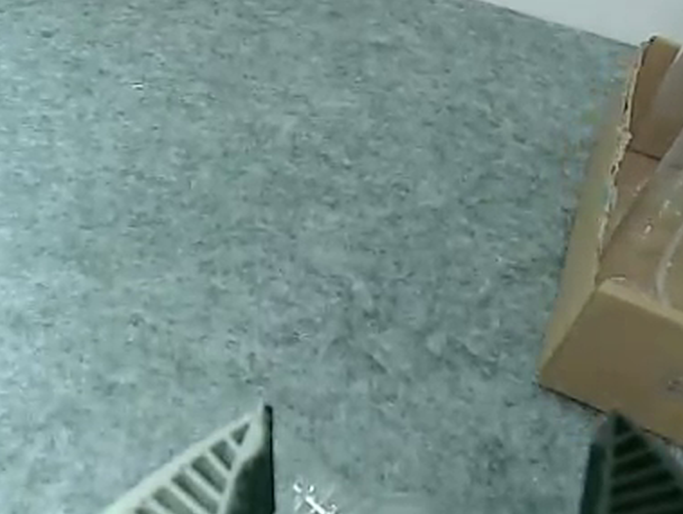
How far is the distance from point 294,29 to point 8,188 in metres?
0.160

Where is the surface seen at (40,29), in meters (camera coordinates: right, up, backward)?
(-0.124, 0.093, -0.349)

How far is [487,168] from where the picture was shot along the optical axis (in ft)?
1.107

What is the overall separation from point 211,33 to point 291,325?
0.165m

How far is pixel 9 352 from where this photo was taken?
243 mm

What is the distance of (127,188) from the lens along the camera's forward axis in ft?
0.958

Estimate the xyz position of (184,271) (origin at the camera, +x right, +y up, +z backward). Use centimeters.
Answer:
(-5.2, -0.5, -27.1)

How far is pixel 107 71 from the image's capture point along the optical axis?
336 millimetres

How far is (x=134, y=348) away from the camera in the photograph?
247 millimetres

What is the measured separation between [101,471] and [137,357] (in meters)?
0.035

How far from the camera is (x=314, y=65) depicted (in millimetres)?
368

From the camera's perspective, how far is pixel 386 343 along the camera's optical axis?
10.48 inches

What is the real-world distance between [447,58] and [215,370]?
0.211 metres

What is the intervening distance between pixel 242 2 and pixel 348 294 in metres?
0.180

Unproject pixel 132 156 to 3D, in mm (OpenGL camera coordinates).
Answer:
(-77, 37, -304)

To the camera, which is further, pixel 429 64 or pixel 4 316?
pixel 429 64

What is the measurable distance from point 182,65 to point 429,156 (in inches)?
4.33

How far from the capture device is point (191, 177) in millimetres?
302

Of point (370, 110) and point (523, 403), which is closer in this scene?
point (523, 403)

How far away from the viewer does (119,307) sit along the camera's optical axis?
257 mm
